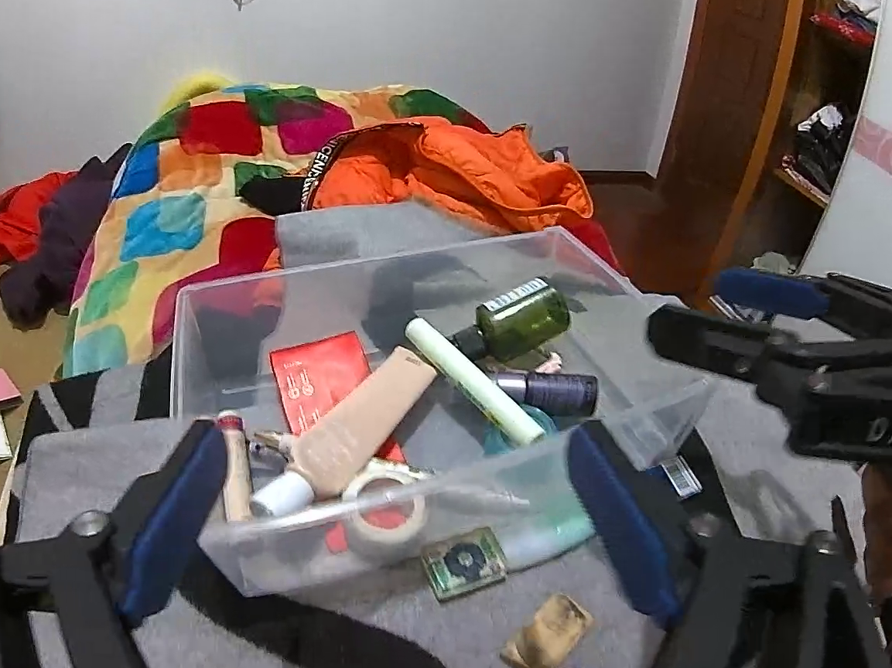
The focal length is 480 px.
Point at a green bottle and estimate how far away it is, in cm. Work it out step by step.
Pixel: (522, 316)
Edge pixels: (481, 339), (567, 298)
Apparent span = √((567 - 481)² + (339 - 298)²) = 95 px
Real span ≈ 6.2 cm
Distance = focal length × real span / apparent span = 480 × 6.2 / 95 = 31.3 cm
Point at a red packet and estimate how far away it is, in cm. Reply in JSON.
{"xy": [319, 369], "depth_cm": 26.8}
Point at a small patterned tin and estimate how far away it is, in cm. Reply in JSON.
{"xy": [466, 564], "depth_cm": 18.7}
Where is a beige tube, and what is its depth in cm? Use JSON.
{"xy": [360, 433], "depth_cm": 23.0}
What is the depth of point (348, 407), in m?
0.240
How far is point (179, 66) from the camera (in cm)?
139.0
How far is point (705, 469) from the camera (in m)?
0.233
